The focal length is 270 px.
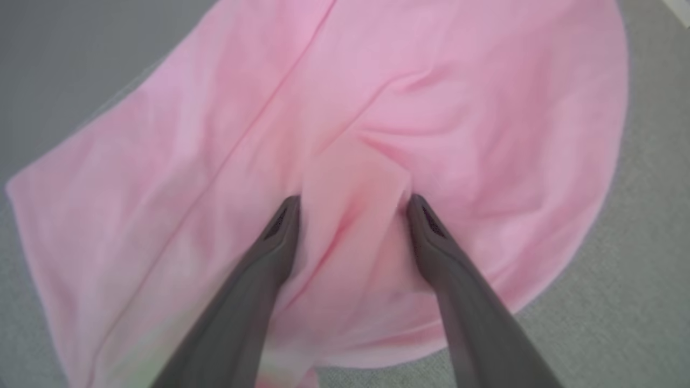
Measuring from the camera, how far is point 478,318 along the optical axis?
0.202 ft

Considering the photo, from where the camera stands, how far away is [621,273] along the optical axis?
0.137 m

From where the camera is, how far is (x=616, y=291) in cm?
13.5

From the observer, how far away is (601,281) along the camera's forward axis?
13.6 cm

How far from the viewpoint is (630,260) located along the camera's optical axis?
138 millimetres

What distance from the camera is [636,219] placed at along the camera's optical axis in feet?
0.467

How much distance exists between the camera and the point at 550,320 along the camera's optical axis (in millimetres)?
132

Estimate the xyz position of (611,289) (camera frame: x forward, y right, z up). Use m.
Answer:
(0.135, 0.146, -0.059)

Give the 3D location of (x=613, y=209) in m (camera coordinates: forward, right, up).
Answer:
(0.143, 0.154, -0.015)

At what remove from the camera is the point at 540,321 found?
5.20 inches

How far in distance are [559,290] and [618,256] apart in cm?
4.1

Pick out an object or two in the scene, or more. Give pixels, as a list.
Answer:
- garment [485,108]
